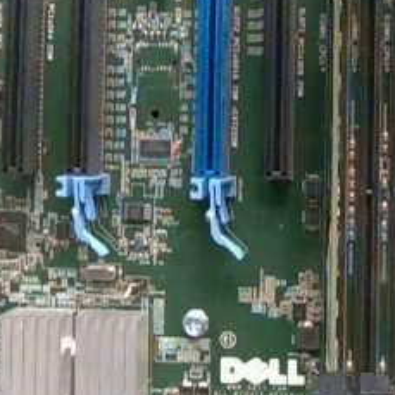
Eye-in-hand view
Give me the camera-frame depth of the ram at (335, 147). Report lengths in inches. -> 8.2 in
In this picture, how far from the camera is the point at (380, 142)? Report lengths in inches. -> 8.1 in
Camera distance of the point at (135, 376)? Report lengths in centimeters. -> 22.0 cm
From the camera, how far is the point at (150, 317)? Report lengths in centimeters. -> 22.5 cm
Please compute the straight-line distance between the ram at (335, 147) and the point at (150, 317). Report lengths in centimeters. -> 8.0 cm
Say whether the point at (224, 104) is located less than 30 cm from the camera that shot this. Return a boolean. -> True
